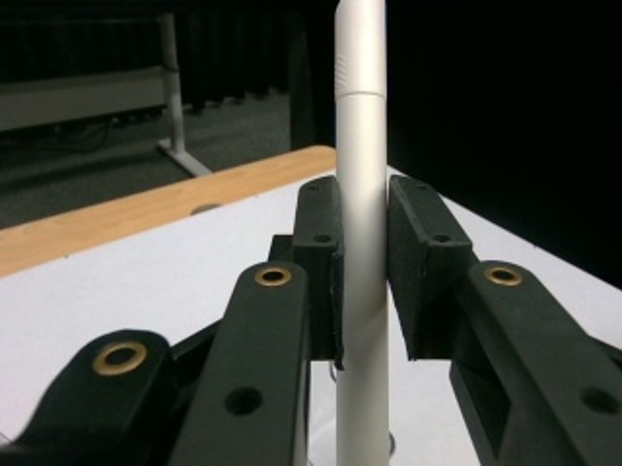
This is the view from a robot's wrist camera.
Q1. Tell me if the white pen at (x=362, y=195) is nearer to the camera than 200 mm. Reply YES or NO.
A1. YES

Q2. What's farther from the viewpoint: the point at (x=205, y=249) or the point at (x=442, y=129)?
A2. point at (x=442, y=129)

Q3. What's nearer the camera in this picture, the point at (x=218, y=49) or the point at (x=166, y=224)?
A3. point at (x=166, y=224)

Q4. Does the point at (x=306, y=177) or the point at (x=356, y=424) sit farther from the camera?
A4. point at (x=306, y=177)

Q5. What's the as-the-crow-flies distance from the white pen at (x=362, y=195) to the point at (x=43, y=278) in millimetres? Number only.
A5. 356

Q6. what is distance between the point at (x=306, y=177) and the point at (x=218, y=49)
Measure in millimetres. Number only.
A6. 2032

